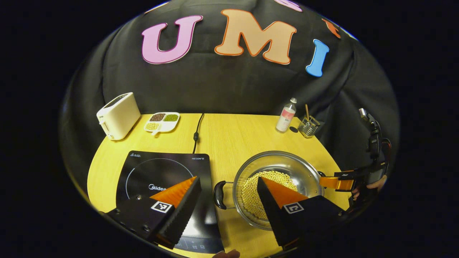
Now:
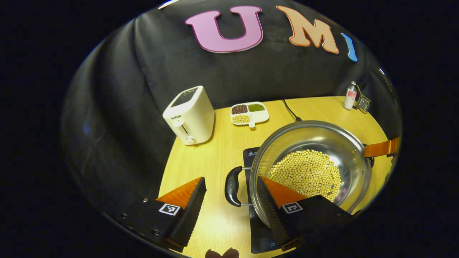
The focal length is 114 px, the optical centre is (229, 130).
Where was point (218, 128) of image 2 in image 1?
[134, 130]
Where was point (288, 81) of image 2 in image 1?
[210, 94]
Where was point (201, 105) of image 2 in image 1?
[120, 110]
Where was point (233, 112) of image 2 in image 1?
[151, 119]
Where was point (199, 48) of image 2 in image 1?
[141, 57]
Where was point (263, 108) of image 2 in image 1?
[176, 119]
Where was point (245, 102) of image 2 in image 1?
[166, 111]
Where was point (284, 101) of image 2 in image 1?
[204, 115]
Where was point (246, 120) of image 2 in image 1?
[154, 128]
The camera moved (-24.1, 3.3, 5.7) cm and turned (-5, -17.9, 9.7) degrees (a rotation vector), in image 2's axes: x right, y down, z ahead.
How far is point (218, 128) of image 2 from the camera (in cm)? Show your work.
Match in image 1: (134, 130)
Lens distortion: too large to triangulate
Estimated depth ~ 44.1 cm
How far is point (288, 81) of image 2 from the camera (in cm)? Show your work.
Match in image 1: (210, 94)
Lens distortion: too large to triangulate
Estimated depth ~ 43.1 cm
